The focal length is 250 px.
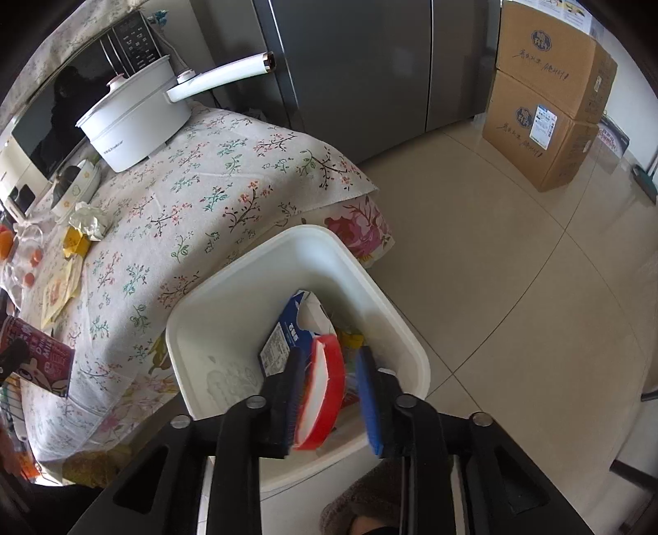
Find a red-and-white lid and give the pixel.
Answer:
(325, 391)

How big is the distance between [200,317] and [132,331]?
0.292 feet

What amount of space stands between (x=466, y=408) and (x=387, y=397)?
43.9cm

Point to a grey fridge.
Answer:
(370, 62)

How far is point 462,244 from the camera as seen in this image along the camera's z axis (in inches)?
20.84

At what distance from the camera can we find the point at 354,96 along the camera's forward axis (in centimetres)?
42.8

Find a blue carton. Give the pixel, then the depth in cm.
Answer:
[284, 333], 37.5 cm

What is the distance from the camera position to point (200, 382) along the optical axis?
24.4 cm

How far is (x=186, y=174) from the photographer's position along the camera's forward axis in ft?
0.937

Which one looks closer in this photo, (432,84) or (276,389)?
(276,389)

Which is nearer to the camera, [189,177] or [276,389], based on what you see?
[276,389]

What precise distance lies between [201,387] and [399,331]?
0.711 ft

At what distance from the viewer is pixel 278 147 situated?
0.882 feet

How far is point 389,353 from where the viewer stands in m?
0.254

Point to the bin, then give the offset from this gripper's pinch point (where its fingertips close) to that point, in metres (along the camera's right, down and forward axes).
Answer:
(230, 313), offset (-0.131, -0.006, 0.181)

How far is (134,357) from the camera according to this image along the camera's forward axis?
0.228m

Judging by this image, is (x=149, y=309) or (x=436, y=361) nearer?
(x=149, y=309)

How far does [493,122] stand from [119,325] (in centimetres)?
108.0

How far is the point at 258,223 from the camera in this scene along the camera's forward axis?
10.35 inches

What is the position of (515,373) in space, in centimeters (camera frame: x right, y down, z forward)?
(38.1, 17.4, 40.2)

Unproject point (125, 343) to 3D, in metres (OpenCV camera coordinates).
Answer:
(-0.228, 0.059, 0.207)
